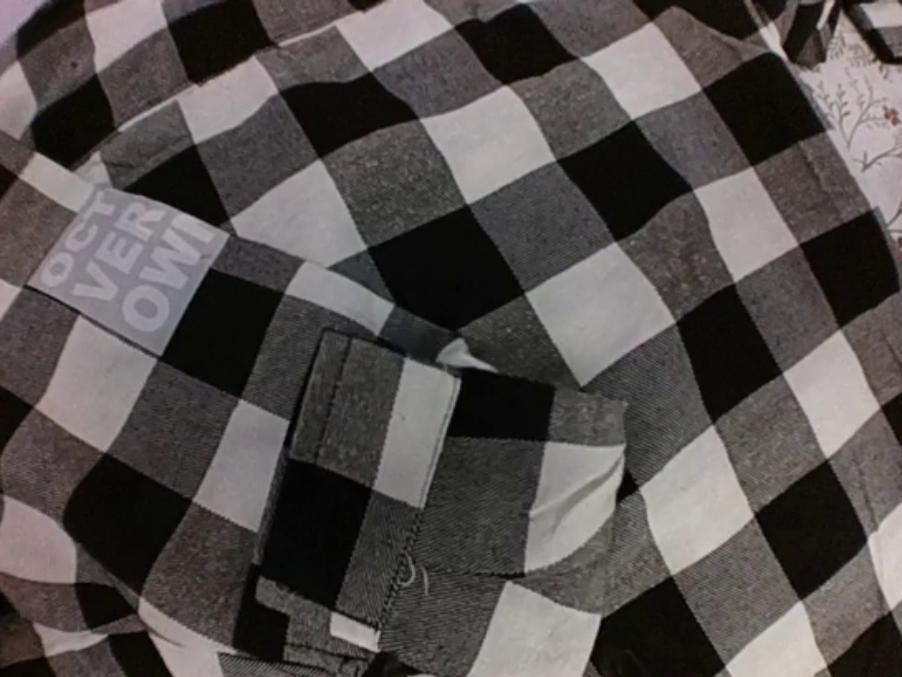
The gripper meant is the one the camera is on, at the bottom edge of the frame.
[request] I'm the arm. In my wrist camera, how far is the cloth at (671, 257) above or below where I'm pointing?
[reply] Up: 45 millimetres.
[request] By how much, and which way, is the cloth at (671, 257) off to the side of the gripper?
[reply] Right: 62 millimetres.
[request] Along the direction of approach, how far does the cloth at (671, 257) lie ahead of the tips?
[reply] 140 millimetres.
